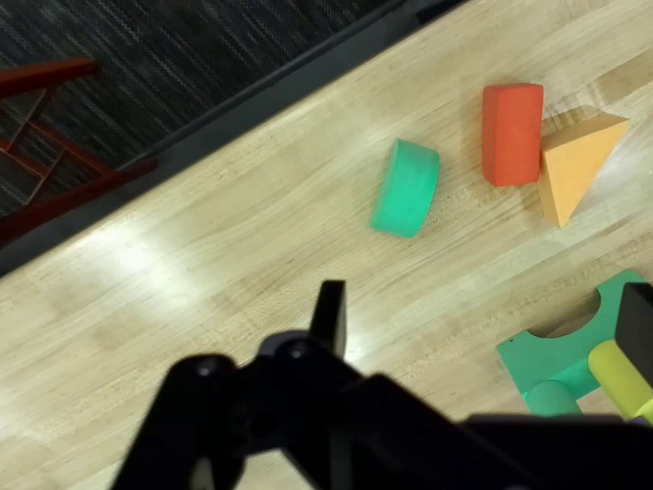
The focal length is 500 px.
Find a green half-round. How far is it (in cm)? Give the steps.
Pixel: (405, 188)
Edges: (393, 235), (421, 145)
Size in the image = sqrt((421 - 393)^2 + (235 - 145)^2) = 94 px
Physical size: about 7.7 cm
Distance from the camera = focal length * physical size / size in the image = 500 * 7.7 / 94 = 41.0 cm
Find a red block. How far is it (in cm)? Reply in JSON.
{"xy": [513, 135], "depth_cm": 38.4}
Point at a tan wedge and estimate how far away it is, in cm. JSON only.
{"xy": [579, 163], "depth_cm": 40.1}
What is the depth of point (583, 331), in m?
0.456
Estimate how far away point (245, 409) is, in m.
0.109
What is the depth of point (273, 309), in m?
0.462
